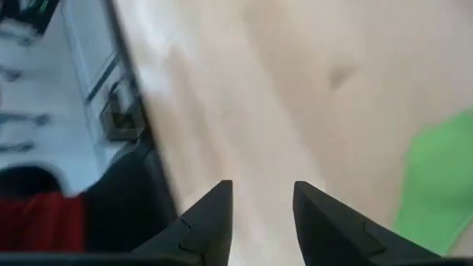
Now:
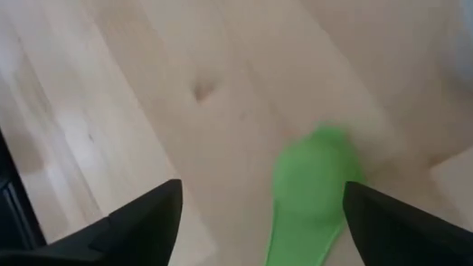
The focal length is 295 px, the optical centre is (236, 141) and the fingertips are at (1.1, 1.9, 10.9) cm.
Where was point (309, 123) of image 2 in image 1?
[450, 109]
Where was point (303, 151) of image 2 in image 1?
[444, 133]
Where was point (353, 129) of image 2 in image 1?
out of view
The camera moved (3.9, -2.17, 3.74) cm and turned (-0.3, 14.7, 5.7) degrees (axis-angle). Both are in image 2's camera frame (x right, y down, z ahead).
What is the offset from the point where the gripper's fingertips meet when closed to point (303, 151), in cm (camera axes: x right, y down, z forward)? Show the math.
Same point in image 1: (444, 133)
Lens distortion: small
Corrected for the turn = (444, 133) rotated by (0.3, -14.7, -5.7) degrees = (345, 118)
Parallax in x = 345 - 303 = 42 px
Pixels from centre = 345 - 236 = 109 px
Depth = (focal length × move right - pixels from centre × move ahead) / parallax = (295 × 3.9 - 109 × 3.74) / 42 = (1150.5 - 407.66) / 42 = 742.84 / 42 = 17.7 cm
Right of the camera = (x - centre x) × depth / focal length = (303 - 236) × 17.7 / 295 = 4.0 cm
Down from the camera = (y - centre y) × depth / focal length = (151 - 141) × 17.7 / 295 = 0.6 cm
From the fingertips = (right, down, depth) - fingertips = (4.0, 0.6, 17.7) - (1.1, 1.9, 10.9) = (2.9, -1.3, 6.8) cm
Is that point where the fingertips would close? no
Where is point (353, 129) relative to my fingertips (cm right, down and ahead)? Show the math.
Same point in image 1: out of view, so can't triangulate
Depth by eye ≈ 17.2 cm
Right of the camera = (x - centre x) × depth / focal length = (353 - 236) × 17.2 / 295 = 6.8 cm
Down from the camera = (y - centre y) × depth / focal length = (129 - 141) × 17.2 / 295 = -0.7 cm
From the fingertips = (right, down, depth) - fingertips = (6.8, -0.7, 17.2) - (1.1, 1.9, 10.9) = (5.7, -2.6, 6.3) cm
Is that point where the fingertips would close? no
